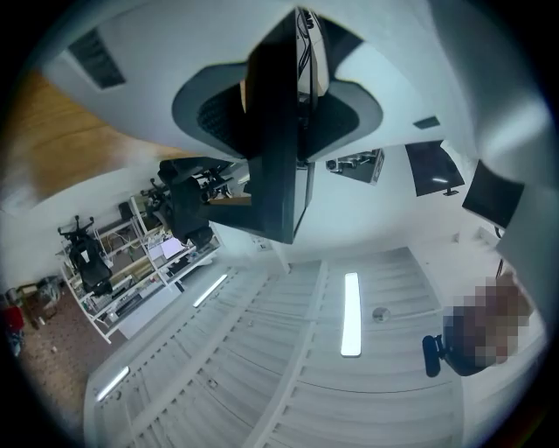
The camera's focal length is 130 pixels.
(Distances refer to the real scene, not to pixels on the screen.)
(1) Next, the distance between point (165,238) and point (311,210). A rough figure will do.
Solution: Around 10 feet, point to point.
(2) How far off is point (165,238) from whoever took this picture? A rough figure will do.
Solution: Close to 8 feet.
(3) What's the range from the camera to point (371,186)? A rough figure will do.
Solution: That's 6 feet.
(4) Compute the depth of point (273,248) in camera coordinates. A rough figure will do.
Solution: 10 feet, roughly.
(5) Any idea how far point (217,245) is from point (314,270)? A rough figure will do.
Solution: Around 10 feet.
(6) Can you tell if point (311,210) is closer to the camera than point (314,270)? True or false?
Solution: true
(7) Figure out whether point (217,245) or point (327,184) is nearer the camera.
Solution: Point (327,184), by the look of it.
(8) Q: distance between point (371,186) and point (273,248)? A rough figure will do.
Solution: roughly 8 feet
